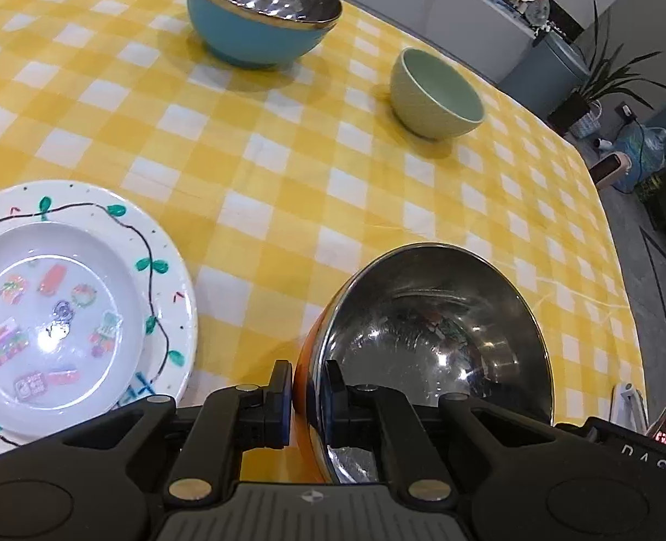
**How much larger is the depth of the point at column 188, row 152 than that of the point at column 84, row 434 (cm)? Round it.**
17 centimeters

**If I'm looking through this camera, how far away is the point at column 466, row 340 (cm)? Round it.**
20 centimeters

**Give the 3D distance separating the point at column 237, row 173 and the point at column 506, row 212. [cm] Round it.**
27 centimeters

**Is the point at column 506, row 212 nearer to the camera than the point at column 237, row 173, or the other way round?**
The point at column 237, row 173

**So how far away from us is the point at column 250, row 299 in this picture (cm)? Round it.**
22 centimeters

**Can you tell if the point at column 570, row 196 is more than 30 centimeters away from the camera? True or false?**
True

